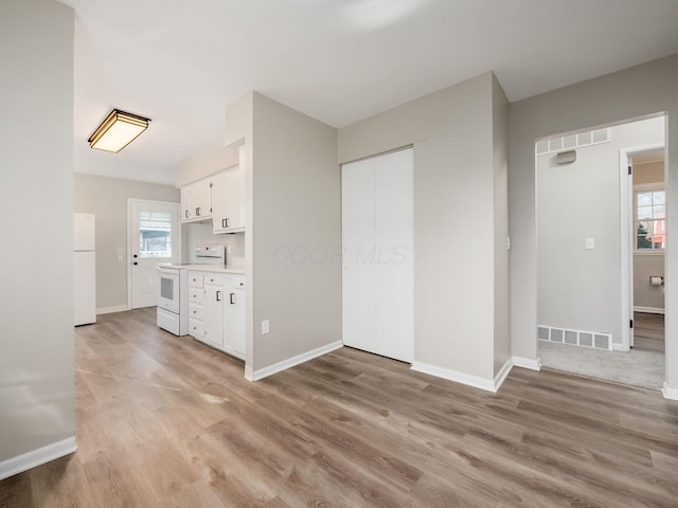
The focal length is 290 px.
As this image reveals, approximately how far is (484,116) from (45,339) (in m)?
3.27

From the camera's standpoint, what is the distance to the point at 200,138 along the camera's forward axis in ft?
12.4

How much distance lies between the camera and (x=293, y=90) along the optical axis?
8.64ft

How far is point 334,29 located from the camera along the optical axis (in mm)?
1909

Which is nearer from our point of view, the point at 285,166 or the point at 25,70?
the point at 25,70

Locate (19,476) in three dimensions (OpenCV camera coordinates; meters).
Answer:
(-1.61, 1.13, 1.49)

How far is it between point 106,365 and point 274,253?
2027 mm

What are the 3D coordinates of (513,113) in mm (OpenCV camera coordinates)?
(1683, -1356, 2848)

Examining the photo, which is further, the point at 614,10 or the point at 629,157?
the point at 629,157

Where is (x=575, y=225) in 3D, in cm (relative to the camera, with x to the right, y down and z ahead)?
(284, -34, 353)

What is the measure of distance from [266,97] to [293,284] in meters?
1.78

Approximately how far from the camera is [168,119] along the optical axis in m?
3.21

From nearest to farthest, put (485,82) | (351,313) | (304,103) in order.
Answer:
1. (485,82)
2. (304,103)
3. (351,313)

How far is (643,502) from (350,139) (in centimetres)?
338

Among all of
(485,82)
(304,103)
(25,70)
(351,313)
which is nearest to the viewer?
(25,70)

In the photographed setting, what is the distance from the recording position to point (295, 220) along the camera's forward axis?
298cm

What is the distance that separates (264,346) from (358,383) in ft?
2.95

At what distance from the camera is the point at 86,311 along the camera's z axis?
4523mm

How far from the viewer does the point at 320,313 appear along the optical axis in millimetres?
3252

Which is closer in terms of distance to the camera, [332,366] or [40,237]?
[40,237]

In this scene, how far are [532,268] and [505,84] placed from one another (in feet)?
5.46

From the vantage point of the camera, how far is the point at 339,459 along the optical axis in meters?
1.61

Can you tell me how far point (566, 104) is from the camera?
258cm
